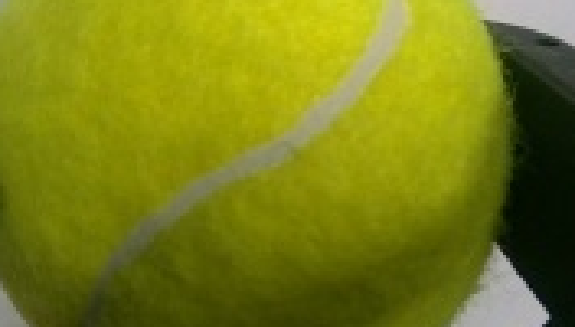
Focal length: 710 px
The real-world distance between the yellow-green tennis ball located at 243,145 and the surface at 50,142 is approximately 1.7 cm.
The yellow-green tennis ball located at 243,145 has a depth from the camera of 5.6 cm.
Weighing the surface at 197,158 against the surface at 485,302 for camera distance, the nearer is the surface at 197,158.
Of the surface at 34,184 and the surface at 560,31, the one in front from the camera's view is the surface at 34,184.
